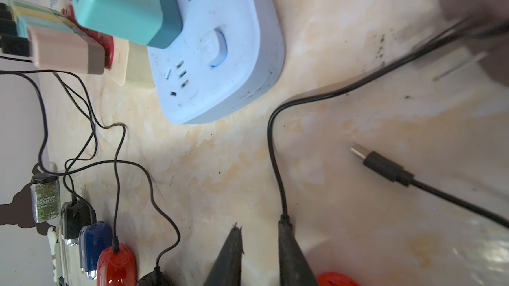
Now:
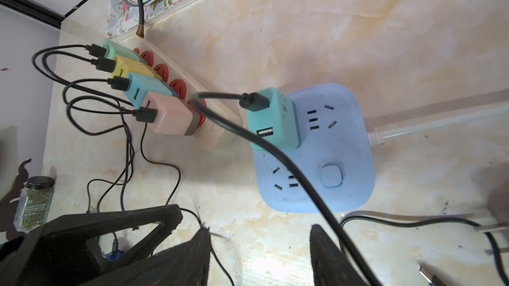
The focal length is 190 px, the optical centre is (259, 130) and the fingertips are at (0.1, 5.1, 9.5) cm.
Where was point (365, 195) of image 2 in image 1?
[253, 55]
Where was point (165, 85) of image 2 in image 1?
[70, 27]
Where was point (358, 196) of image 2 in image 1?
[243, 61]
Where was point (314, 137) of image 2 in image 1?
[193, 8]
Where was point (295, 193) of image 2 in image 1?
[186, 93]
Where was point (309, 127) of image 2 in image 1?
out of view
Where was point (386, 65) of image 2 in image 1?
out of view
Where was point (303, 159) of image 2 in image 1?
[187, 45]
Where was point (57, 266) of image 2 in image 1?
out of view
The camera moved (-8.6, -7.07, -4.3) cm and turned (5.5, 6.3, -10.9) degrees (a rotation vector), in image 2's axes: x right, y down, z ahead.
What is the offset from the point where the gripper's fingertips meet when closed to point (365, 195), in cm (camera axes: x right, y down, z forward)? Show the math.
Same point in image 1: (253, 55)
Lens distortion: small
Corrected for the turn = (253, 55) rotated by (-5.5, -6.3, 10.9) degrees = (245, 73)
Disparity in y = 73 - 195 = -122 px
Pixels from centre = 73 - 130 = -57 px
Depth = (focal length · move down - pixels from centre · move ahead) / disparity = (190 · (-7.07) - (-57) · (-4.3)) / (-122) = (-1343.3 - 245.1) / (-122) = -1588.4 / (-122) = 13.0 cm
Right of the camera ≈ 7.3 cm
Down from the camera ≈ 4.2 cm
From the fingertips = (right, down, depth) - fingertips = (7.3, 4.2, 13.0) - (0.1, 5.1, 9.5) = (7.2, -0.9, 3.5) cm
Between the fingers? no
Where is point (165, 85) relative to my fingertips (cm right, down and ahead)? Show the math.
Same point in image 1: (70, 27)
Lens distortion: small
Corrected for the turn = (70, 27) rotated by (-5.5, -6.3, 10.9) degrees = (61, 2)
Disparity in x = 61 - 165 = -104 px
Pixels from centre = 61 - 259 = -198 px
Depth = (focal length · move right - pixels from centre · move ahead) / disparity = (190 · (-8.6) - (-198) · (-4.3)) / (-104) = (-1634 - 851.4) / (-104) = -2485.4 / (-104) = 23.9 cm
Right of the camera ≈ -11.8 cm
Down from the camera ≈ -5.2 cm
From the fingertips = (right, down, depth) - fingertips = (-11.8, -5.2, 23.9) - (0.1, 5.1, 9.5) = (-11.9, -10.3, 14.4) cm
Between the fingers? no
